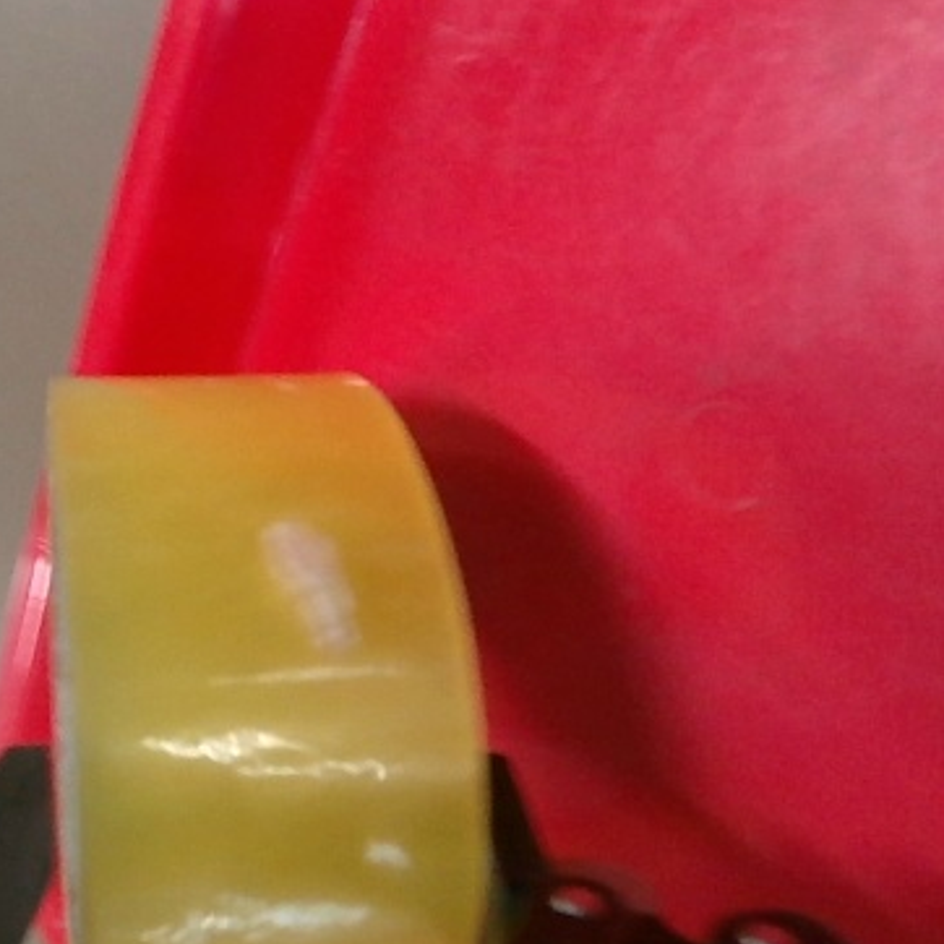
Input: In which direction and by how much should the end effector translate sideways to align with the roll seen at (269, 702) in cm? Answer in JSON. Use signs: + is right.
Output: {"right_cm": 0.4}
